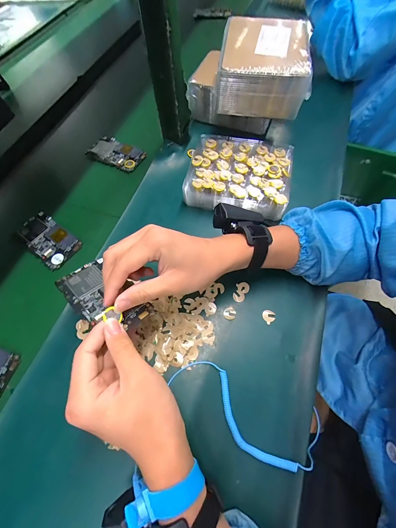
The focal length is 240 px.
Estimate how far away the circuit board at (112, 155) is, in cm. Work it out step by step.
Edge pixels: (93, 144), (139, 164)
Real size ≈ 10.6 cm
Apparent size = √((139 - 93)² + (164 - 144)²) = 50 px
Depth = focal length × real size / apparent size = 240 × 10.6 / 50 = 50.9 cm
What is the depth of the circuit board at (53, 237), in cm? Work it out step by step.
Edge pixels: (28, 220), (69, 259)
Real size ≈ 9.9 cm
Apparent size = √((69 - 28)² + (259 - 220)²) = 57 px
Depth = focal length × real size / apparent size = 240 × 9.9 / 57 = 41.7 cm
